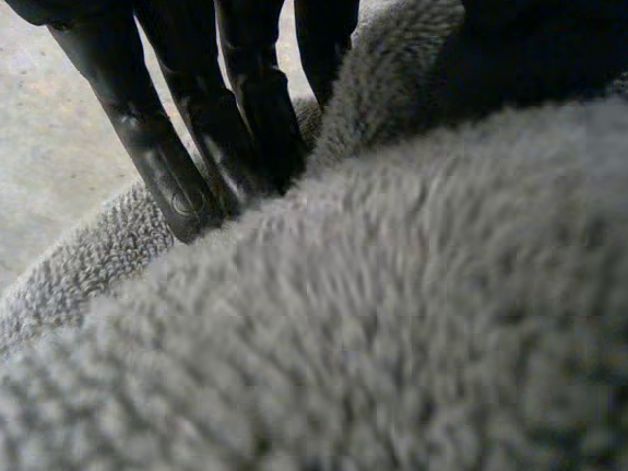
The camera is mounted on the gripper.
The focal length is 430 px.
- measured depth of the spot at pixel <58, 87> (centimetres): 45.5
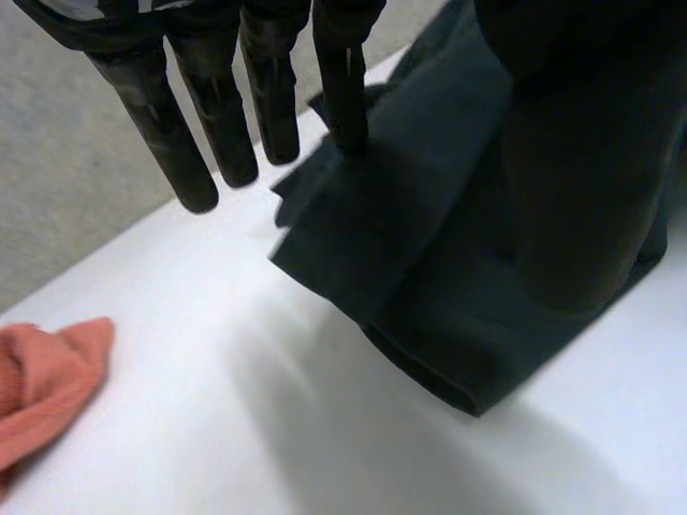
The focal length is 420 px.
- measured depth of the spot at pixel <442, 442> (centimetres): 18.4
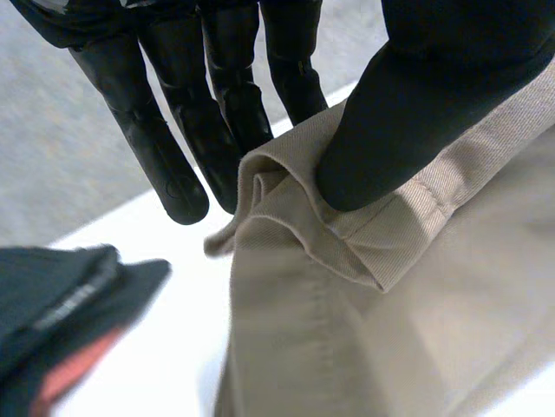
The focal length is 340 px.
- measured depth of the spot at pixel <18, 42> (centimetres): 52.2
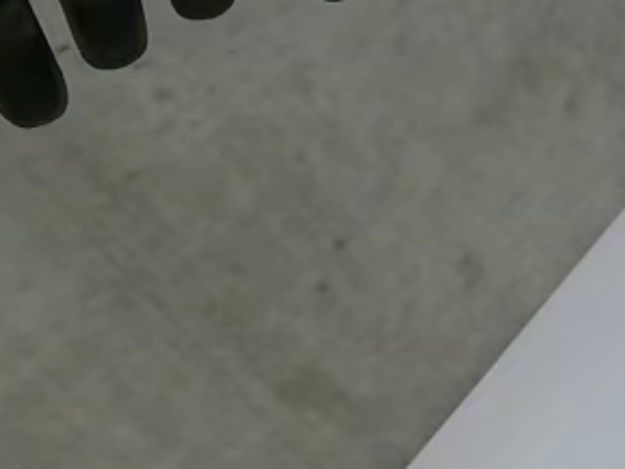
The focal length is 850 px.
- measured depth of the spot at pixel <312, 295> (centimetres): 68.9
